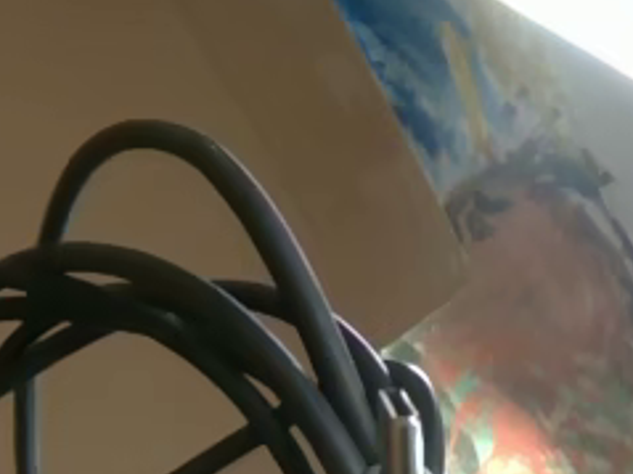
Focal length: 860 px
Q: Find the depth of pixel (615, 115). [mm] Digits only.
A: 2759
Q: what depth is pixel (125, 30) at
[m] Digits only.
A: 0.815
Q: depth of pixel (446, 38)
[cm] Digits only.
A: 263.3
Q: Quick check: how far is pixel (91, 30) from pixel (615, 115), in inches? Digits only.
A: 90.3
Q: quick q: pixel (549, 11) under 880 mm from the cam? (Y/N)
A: N
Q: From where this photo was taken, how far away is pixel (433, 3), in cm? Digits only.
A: 263.1
